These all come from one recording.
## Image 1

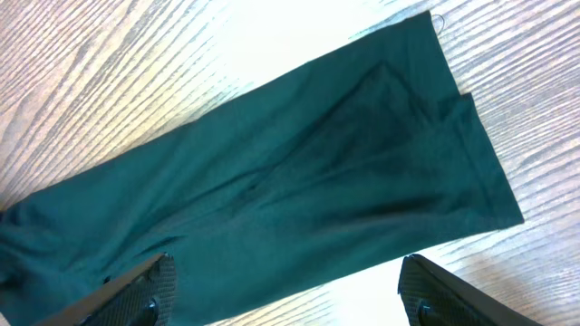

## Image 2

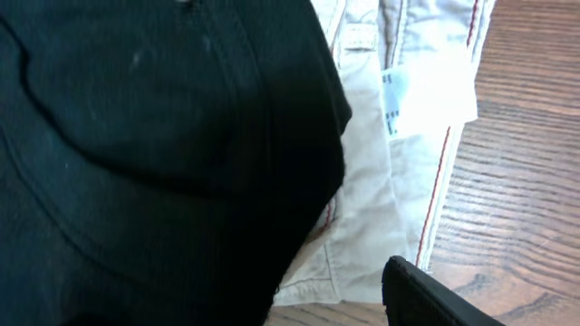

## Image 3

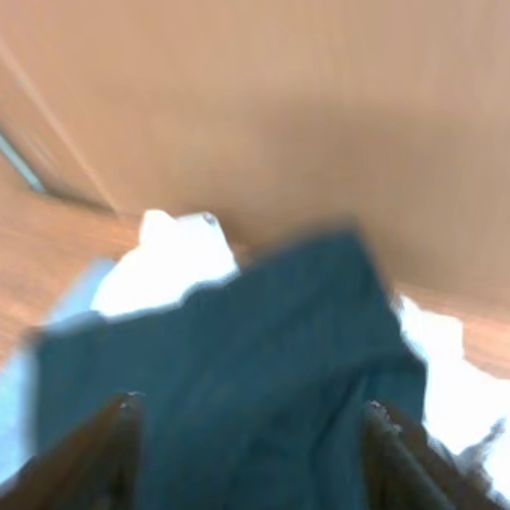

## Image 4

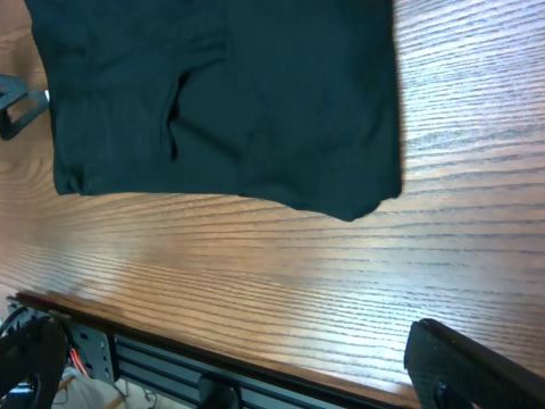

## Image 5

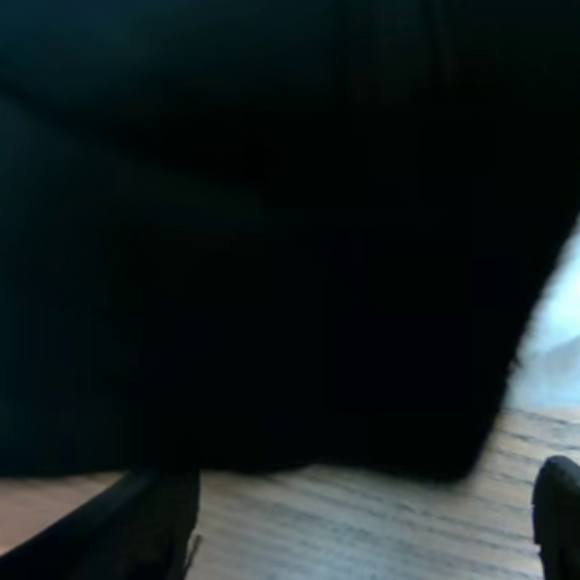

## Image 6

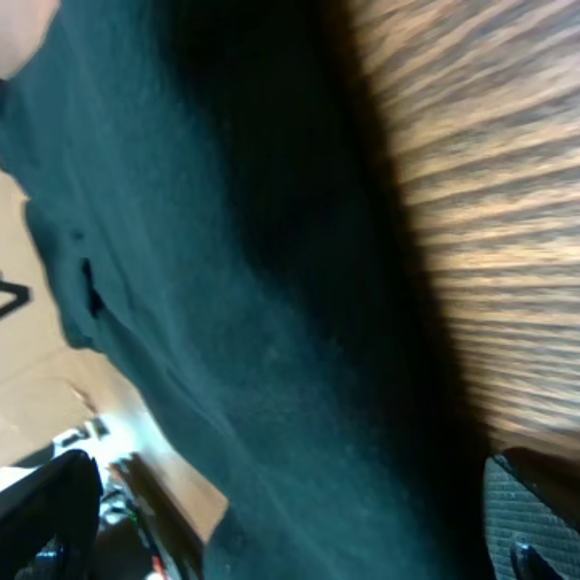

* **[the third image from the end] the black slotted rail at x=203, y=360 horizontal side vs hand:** Left
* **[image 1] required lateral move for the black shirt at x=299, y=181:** Right
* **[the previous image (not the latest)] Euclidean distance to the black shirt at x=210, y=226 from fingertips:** 9.9 cm
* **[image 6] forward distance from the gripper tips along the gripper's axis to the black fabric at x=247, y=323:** 1.6 cm
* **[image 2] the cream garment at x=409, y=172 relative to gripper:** Right: 6.2 cm, up: 0.2 cm and forward: 6.3 cm
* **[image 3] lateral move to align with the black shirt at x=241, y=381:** Left: 0.5 cm
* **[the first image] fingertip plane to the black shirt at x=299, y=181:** 17.3 cm
